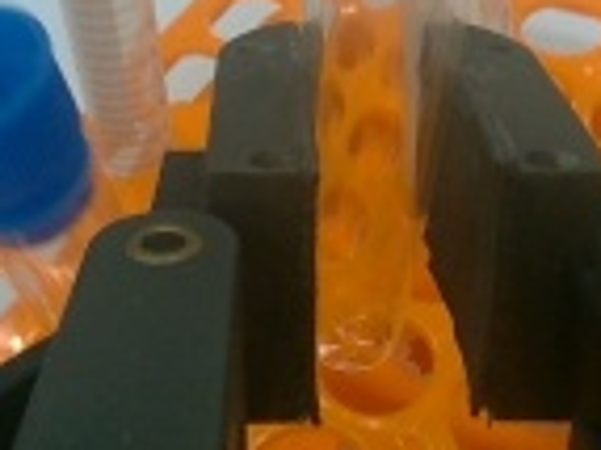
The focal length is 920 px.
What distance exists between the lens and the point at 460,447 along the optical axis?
139 mm

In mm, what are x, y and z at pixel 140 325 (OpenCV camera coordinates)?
(-11, 7, 65)

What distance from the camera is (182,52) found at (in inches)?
8.02

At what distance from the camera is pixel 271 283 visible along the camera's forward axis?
0.080 metres

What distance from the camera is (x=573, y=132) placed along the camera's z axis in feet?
0.264

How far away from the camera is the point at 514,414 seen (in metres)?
0.088

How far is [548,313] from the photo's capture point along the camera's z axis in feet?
0.269

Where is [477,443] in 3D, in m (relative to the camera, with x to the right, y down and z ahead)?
(0.026, 0.032, 0.139)

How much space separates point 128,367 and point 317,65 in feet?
0.115

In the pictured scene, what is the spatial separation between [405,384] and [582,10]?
0.101m

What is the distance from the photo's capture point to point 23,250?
9.0 centimetres

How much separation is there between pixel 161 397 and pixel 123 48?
0.113 m

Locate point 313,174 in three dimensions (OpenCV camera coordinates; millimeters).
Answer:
(1, -4, 76)

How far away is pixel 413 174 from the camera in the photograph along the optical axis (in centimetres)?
9.1

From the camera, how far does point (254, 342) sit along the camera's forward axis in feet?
0.270
